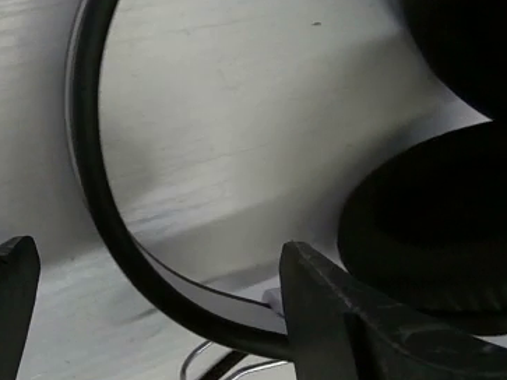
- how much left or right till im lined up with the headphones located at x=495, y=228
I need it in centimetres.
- 10 centimetres right.
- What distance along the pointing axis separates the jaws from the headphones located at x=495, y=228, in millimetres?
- ~15 millimetres.
